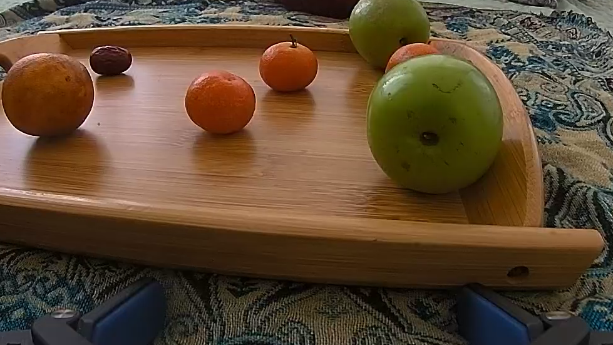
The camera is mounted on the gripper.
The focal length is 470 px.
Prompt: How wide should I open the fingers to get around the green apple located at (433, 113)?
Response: 2.1 inches

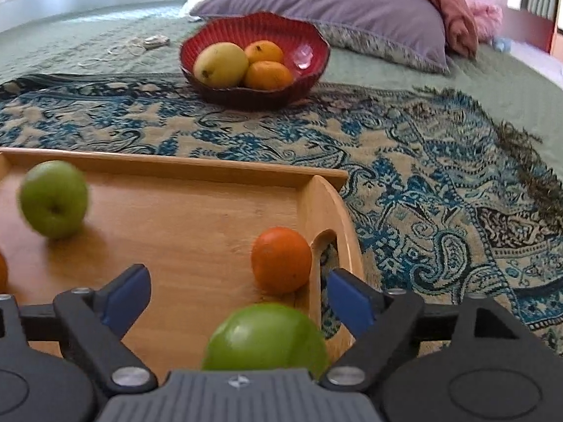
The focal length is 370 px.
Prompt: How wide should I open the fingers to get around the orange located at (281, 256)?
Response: 1.4 inches

